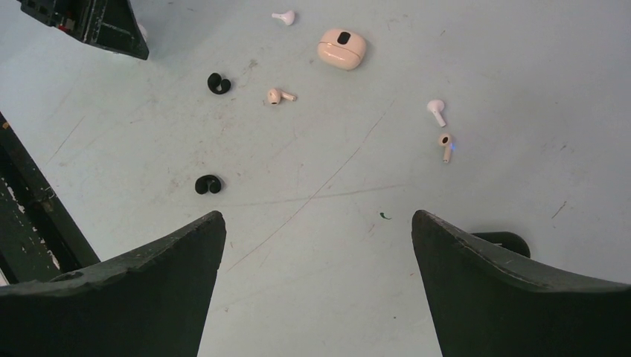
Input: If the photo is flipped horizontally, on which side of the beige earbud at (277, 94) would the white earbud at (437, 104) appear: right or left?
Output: left
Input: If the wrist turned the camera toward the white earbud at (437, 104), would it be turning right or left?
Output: right
